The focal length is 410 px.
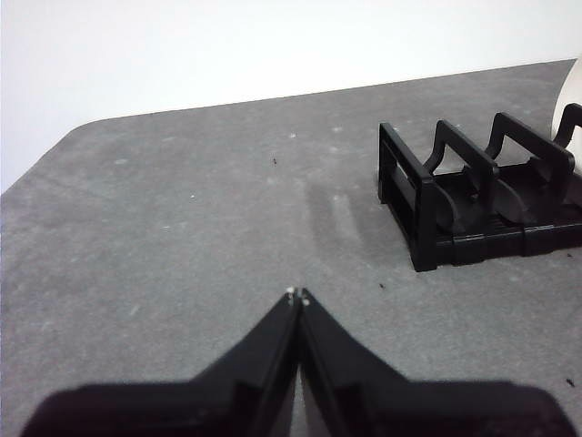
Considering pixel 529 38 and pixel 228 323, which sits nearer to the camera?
pixel 228 323

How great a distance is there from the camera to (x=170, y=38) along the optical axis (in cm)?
71.9

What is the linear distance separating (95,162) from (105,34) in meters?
0.263

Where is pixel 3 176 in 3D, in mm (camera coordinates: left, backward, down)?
(529, -744, -77)

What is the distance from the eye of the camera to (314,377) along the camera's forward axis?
0.094 m

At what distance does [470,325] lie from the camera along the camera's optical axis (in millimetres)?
271

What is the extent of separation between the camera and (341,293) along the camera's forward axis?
309 mm

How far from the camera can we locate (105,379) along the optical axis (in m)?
0.266

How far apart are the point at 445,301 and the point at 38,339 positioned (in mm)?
295

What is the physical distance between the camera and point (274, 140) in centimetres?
59.5

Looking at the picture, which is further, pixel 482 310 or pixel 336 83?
pixel 336 83

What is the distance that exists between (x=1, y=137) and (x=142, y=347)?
0.704 m

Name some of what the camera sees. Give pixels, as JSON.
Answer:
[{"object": "rack", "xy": [473, 197]}]

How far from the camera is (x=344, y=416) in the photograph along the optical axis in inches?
2.66

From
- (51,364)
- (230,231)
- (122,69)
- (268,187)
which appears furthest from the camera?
(122,69)

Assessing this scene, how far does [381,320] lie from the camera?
28.3 centimetres

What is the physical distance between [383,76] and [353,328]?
0.622 m

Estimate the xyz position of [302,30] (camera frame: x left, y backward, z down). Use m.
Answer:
(-0.008, -0.730, -0.332)
